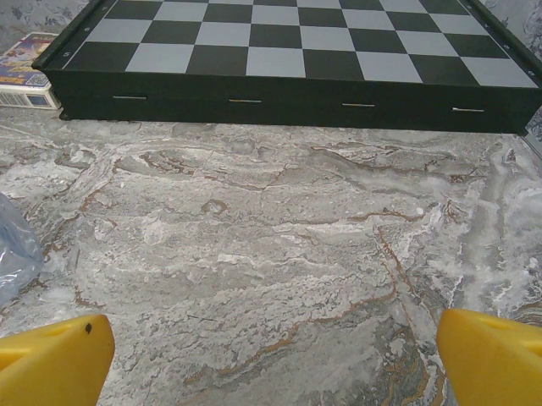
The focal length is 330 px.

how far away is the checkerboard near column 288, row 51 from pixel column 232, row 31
5.1cm
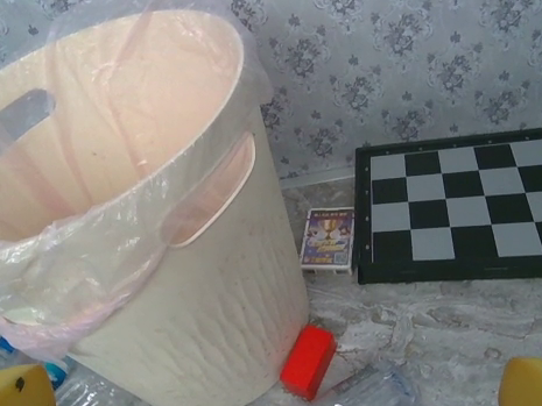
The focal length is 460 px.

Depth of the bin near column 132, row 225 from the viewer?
23.0cm
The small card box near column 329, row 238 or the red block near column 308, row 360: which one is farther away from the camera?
the small card box
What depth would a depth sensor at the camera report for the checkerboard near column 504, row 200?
47.4cm
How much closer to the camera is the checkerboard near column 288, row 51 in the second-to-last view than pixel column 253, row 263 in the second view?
8.8cm
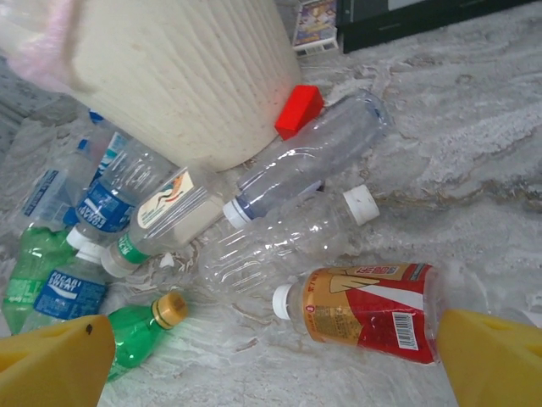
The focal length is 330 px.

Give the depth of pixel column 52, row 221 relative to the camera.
47.8cm
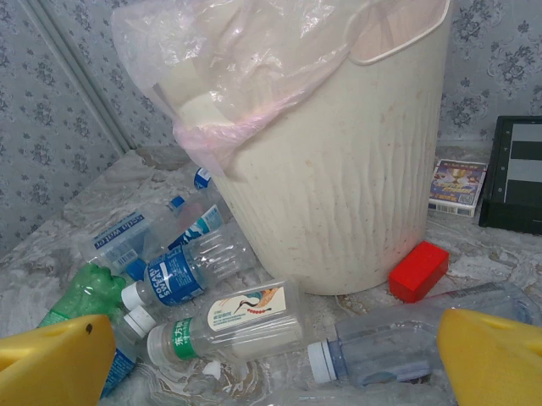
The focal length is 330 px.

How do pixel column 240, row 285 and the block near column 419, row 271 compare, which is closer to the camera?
the block near column 419, row 271
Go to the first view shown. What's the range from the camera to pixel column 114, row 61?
22.3cm
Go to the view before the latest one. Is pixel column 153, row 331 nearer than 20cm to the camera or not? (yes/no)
no
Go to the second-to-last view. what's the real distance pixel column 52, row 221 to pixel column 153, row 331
28.2cm
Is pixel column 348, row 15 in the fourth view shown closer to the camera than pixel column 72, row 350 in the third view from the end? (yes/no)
yes
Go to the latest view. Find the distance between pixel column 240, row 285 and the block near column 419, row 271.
20.5cm
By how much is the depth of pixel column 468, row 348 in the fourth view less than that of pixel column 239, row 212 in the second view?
21.5cm
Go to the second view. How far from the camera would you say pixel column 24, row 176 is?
42.0cm
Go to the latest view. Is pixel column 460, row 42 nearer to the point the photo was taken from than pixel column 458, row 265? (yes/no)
no
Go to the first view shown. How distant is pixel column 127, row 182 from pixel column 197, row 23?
14.7cm
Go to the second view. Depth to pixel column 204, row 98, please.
42.4cm
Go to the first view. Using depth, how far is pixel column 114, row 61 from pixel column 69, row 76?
3.0cm
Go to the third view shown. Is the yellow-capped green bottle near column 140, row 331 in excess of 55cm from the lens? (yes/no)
no
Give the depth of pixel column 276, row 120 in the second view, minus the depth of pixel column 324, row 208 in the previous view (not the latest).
31.7cm
